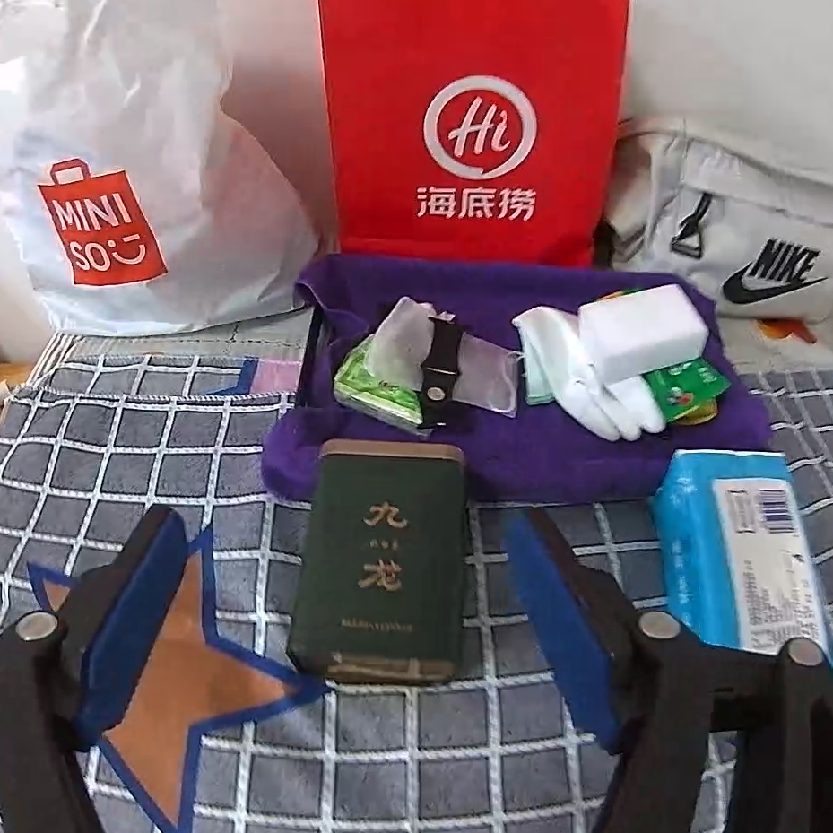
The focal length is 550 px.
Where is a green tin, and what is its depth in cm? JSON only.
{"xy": [384, 558], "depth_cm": 25.2}
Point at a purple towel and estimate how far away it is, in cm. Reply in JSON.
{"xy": [536, 459], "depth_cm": 34.7}
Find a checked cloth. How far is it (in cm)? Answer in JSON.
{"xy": [142, 459], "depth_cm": 37.1}
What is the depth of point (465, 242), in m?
0.453
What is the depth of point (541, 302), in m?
0.457
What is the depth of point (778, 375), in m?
0.398
